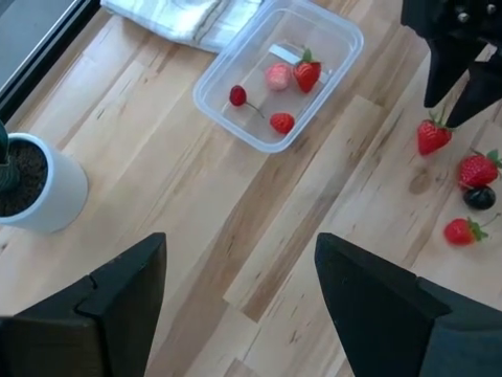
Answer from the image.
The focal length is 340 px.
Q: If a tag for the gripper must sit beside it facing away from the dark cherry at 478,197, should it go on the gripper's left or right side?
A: left
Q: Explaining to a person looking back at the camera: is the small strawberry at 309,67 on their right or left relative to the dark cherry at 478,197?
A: right
